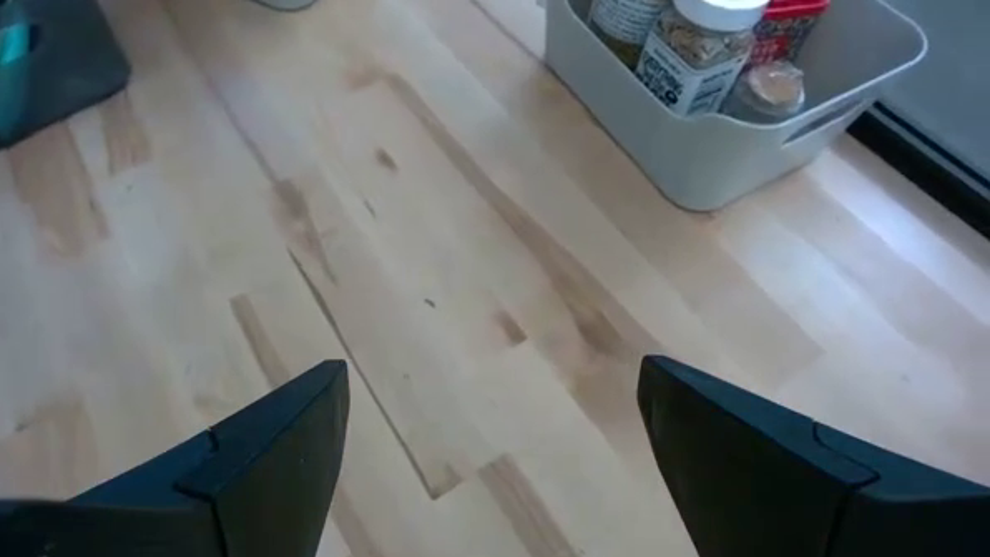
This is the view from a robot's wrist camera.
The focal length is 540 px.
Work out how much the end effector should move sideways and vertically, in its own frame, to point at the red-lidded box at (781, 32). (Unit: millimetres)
The alignment correction needed for the red-lidded box at (781, 32) in gripper coordinates is 179 mm right and 90 mm up.
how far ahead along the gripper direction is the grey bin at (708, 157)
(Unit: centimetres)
Estimated 20.4 cm.
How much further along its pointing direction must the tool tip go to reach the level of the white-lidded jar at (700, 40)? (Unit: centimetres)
20.5 cm along the approach axis.
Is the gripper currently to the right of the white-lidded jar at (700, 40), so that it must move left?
nope
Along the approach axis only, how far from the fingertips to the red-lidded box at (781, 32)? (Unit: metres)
About 0.249 m.
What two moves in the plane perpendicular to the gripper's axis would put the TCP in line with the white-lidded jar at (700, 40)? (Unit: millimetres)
The gripper should go 114 mm right and 81 mm up.
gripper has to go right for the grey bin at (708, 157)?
yep
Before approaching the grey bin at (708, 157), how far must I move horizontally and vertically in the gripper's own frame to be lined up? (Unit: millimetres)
Aligning the claw with the grey bin at (708, 157) in the tool frame takes 127 mm right and 24 mm up.
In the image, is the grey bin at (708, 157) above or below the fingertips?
In the image, the grey bin at (708, 157) is above the fingertips.
